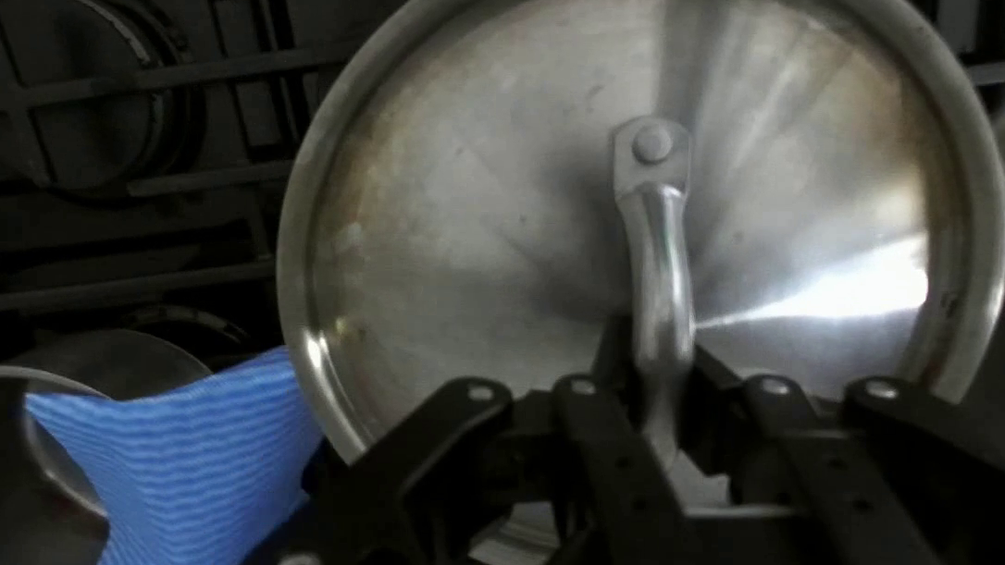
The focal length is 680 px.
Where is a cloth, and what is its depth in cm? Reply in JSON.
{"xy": [192, 455], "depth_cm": 29.2}
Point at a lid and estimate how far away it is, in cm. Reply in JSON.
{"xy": [455, 267], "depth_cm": 18.1}
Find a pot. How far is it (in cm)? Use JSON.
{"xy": [11, 510], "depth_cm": 36.7}
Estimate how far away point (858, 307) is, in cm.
17.6
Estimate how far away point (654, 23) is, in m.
0.16
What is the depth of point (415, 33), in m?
0.17
